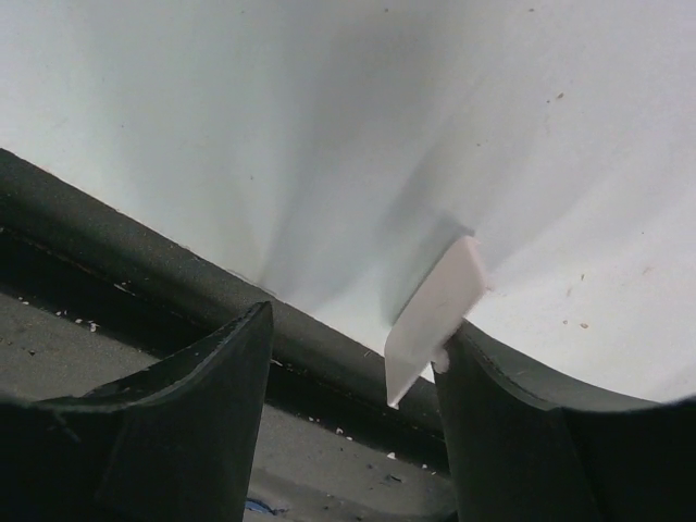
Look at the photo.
Find the distance between the spot at pixel <119, 194> and the camera. ~4.6 in
Tell which is farther away: the spot at pixel <148, 467> or the spot at pixel <171, 227>. The spot at pixel <171, 227>
From the camera's point of view, is the spot at pixel <123, 163> more than 2 in away? Yep
When you look at this photo, can you tell me which of the two, the spot at pixel <408, 186> or the spot at pixel <261, 446>, is positioned farther away from the camera that took it? The spot at pixel <261, 446>
The spot at pixel <81, 221> is how far from the camera? ~5.3 in
How far is the spot at pixel <81, 221> from the spot at pixel <261, 446>? ~4.4 in
How far from the spot at pixel <123, 163> is the spot at pixel <119, 194>? ~0.4 in
